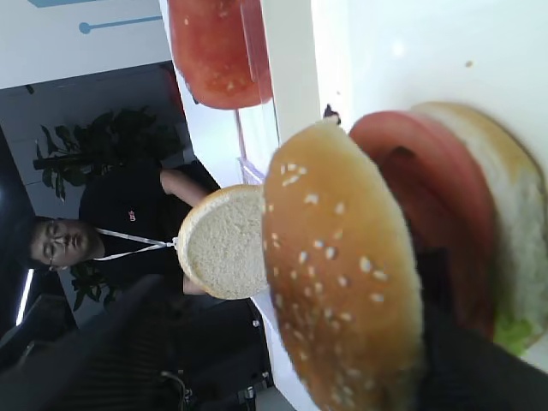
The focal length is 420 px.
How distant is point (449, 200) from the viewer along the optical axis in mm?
118

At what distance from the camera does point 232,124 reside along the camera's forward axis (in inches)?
17.30

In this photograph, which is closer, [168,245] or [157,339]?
[157,339]

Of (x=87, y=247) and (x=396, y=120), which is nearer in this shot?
(x=396, y=120)

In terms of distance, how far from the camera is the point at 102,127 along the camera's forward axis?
3.237 m

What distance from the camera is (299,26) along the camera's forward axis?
0.214 metres

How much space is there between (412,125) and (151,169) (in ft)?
5.128

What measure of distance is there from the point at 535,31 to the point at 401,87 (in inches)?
2.31

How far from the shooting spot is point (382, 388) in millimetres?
88

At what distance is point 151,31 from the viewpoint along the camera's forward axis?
138.0 cm

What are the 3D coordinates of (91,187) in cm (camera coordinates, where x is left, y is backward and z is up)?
(71.9, -163.2, 1.8)

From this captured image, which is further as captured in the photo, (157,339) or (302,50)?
(302,50)

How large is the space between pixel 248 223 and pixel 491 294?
0.195m

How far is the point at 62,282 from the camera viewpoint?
138.03 inches

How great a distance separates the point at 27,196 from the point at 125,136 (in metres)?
0.963

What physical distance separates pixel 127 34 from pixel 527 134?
1445 mm

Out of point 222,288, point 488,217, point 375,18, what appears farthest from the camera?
point 222,288

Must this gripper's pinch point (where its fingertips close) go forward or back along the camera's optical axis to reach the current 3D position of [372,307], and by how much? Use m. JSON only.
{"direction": "back", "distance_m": 0.034}

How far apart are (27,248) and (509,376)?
5.559ft

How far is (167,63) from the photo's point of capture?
1707 mm

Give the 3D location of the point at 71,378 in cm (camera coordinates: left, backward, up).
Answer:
(3.5, -7.2, -3.2)

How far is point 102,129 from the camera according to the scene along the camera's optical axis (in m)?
3.241

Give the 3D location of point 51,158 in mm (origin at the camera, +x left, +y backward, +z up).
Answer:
(1750, -3284, 263)

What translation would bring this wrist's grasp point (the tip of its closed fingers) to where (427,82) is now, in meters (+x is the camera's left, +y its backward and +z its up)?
(-0.053, -0.029, 0.072)

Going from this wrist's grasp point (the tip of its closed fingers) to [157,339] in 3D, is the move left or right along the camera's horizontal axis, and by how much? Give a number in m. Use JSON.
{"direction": "left", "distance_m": 0.033}

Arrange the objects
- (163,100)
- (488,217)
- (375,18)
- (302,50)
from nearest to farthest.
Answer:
(488,217)
(375,18)
(302,50)
(163,100)

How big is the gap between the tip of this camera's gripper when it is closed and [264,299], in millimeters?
336
